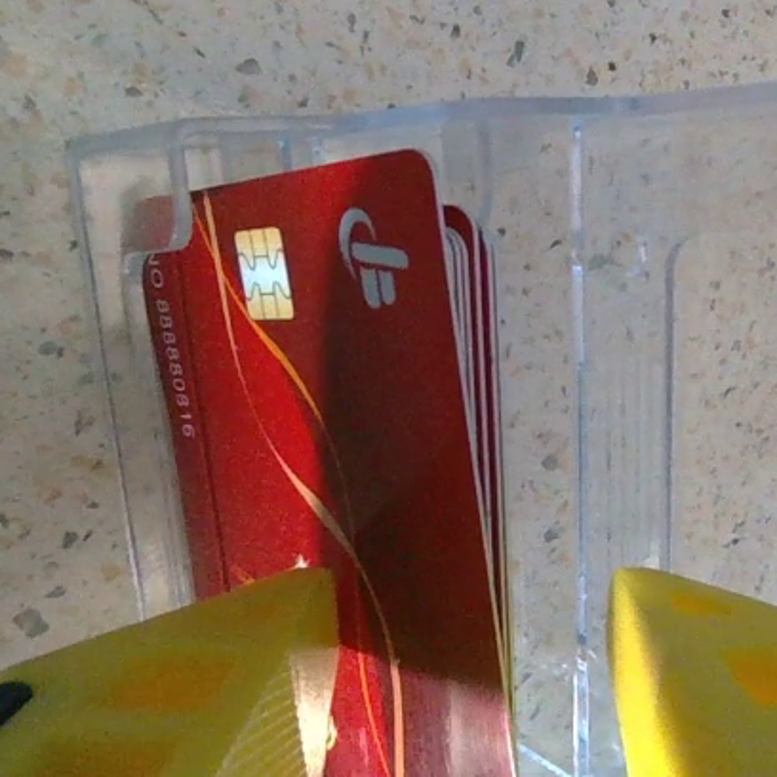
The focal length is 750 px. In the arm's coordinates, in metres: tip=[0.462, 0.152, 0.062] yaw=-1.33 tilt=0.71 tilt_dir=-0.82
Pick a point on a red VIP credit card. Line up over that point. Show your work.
Red VIP credit card: at (309, 366)
Where the gripper would land: (311, 497)
Gap right in the picture ~ -0.017 m
Gap up in the picture ~ 0.031 m
Picture right, in the arm's axes = (cos(yaw), sin(yaw)) = (cos(-1.33), sin(-1.33)) = (0.238, -0.971)
Picture up, in the arm's axes = (-sin(yaw), cos(yaw)) = (0.971, 0.238)
Move = gap right * picture right + gap up * picture up = -0.017 * (0.238, -0.971) + 0.031 * (0.971, 0.238) = (0.026, 0.024) m
New position = tip + move = (0.462, 0.152) + (0.026, 0.024) = (0.488, 0.176) m
Length of the move = sqrt(0.026**2 + 0.024**2) = 0.035 m
Lined up before the move (within 0.02 m)? 0.035 >= 0.02, so no
